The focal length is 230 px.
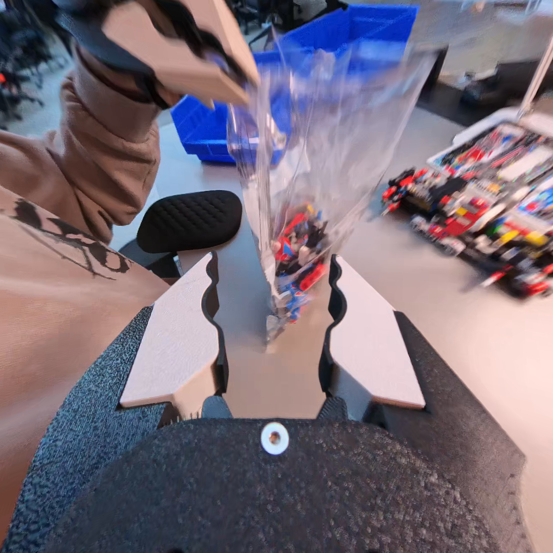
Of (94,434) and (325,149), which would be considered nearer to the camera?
(94,434)

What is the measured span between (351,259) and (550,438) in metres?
0.239

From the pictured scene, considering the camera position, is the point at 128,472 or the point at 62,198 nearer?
the point at 128,472

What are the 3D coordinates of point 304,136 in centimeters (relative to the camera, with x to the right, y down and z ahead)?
(1.7, -8.6, 14.3)

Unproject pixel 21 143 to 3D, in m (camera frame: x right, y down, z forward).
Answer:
(-0.312, -0.162, 0.283)

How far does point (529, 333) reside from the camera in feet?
0.779

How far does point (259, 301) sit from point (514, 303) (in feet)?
0.949

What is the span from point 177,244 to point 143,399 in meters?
0.346

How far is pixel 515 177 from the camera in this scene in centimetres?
34.8

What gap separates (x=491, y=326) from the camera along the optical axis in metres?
0.247

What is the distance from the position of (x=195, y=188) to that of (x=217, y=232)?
0.167 m

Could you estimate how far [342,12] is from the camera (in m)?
0.642

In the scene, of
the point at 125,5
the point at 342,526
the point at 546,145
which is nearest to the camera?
the point at 342,526

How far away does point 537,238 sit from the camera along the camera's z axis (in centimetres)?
24.8

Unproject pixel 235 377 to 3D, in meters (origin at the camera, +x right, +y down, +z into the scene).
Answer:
(-0.047, 0.114, 0.261)

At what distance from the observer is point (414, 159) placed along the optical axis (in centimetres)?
41.2

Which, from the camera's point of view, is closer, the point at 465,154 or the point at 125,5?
the point at 125,5

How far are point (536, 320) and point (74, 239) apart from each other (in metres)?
0.508

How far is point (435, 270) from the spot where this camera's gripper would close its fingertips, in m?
0.244

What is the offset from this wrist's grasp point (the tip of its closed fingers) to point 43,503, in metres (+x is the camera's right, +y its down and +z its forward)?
(-0.044, 0.057, -0.109)

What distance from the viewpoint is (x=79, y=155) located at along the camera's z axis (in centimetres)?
29.4

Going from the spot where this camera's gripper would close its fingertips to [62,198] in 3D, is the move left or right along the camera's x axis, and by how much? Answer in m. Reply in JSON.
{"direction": "left", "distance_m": 0.287}

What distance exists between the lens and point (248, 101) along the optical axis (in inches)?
5.85

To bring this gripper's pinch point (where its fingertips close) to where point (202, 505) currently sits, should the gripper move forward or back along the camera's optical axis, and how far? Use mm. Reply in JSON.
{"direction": "back", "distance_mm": 112}

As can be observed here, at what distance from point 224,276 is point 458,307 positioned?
0.296 meters

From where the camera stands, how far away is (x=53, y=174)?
302 mm

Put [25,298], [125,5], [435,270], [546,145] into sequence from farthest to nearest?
[546,145], [435,270], [25,298], [125,5]
